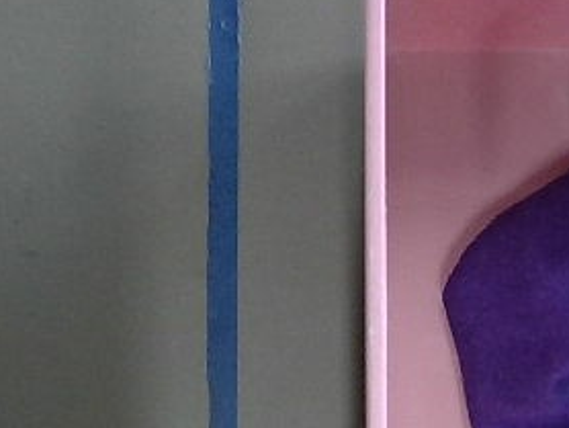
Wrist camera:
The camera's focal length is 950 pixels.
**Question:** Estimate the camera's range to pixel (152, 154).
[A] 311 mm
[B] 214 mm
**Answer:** A

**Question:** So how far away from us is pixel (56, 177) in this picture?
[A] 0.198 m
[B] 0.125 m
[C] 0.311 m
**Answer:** C

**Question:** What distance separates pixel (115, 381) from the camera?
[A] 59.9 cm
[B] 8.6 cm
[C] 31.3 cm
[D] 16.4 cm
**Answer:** C

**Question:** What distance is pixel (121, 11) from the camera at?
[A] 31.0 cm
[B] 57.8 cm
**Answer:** A

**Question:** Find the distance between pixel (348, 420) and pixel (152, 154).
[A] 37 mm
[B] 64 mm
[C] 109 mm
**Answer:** C

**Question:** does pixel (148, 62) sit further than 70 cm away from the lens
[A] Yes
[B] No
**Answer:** B

